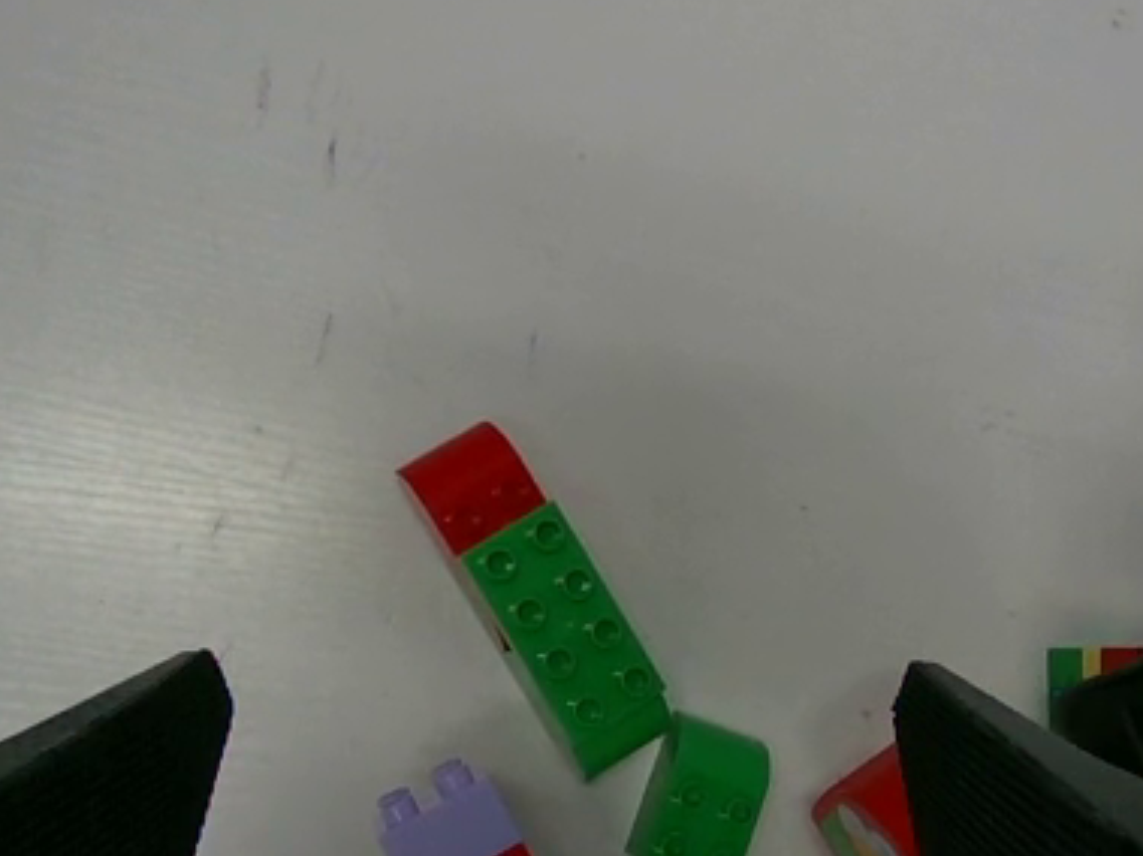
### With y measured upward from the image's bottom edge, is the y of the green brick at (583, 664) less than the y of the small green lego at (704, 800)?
no

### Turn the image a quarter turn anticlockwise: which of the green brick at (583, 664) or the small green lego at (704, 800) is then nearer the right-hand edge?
the small green lego

